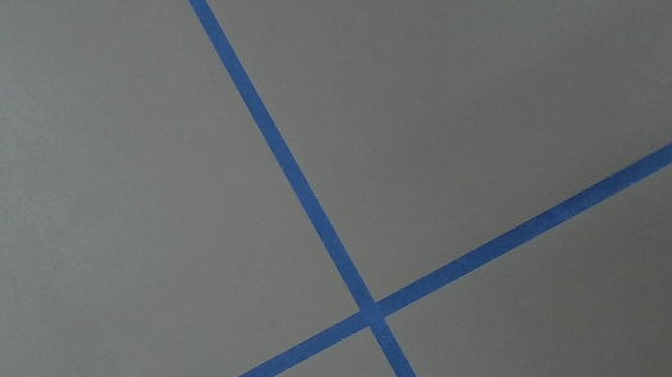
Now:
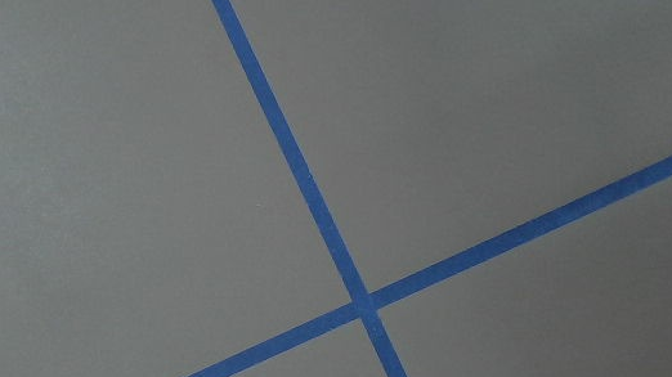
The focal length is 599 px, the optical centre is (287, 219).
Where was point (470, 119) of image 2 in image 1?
[462, 125]
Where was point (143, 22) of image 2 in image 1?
[141, 56]
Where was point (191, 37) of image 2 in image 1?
[188, 67]
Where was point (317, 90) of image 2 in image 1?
[312, 109]
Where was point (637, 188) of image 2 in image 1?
[632, 181]
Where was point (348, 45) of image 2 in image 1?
[338, 63]
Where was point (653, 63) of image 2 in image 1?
[639, 57]
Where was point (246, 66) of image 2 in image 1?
[242, 90]
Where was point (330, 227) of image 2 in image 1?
[333, 240]
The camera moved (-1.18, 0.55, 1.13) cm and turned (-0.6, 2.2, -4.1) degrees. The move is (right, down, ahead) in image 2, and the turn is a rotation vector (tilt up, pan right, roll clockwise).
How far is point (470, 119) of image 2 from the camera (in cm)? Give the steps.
Match in image 1: (462, 125)
Lens distortion: small
With the camera's turn undone = (462, 125) rotated by (0.6, -2.2, 4.1) degrees = (444, 131)
Parallax in x = 444 - 470 = -26 px
Pixels from centre = 444 - 287 = 157 px
Depth = (focal length * move right - pixels from centre * move ahead) / parallax = (599 * (-1.18) - 157 * 1.13) / (-26) = (-706.82 - 177.41) / (-26) = -884.23 / (-26) = 34.0 cm
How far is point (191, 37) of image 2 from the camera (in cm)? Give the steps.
Match in image 1: (188, 67)
Lens distortion: small
With the camera's turn undone = (188, 67) rotated by (0.6, -2.2, 4.1) degrees = (175, 52)
Parallax in x = 175 - 191 = -16 px
Pixels from centre = 175 - 287 = -112 px
Depth = (focal length * move right - pixels from centre * move ahead) / parallax = (599 * (-1.18) - (-112) * 1.13) / (-16) = (-706.82 - (-126.56)) / (-16) = -580.26 / (-16) = 36.3 cm
